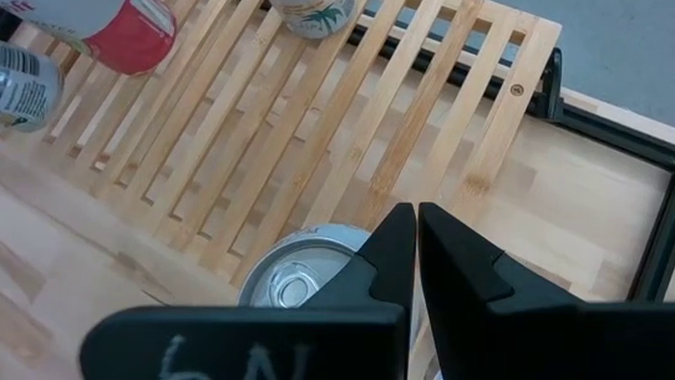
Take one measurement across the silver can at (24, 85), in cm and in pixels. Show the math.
Physical size: about 5.7 cm
Edge pixels: (24, 50), (24, 131)
Size in pixels = 131 - 50 = 81 px
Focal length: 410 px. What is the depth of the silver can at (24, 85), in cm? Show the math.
Distance = focal length * physical size / size in pixels = 410 * 5.7 / 81 = 28.9 cm
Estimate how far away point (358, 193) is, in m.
0.28
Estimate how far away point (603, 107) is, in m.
0.41
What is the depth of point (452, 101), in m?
0.30
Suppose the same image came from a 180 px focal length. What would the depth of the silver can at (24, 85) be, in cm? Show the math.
Distance = focal length * physical size / size in pixels = 180 * 5.7 / 81 = 12.7 cm
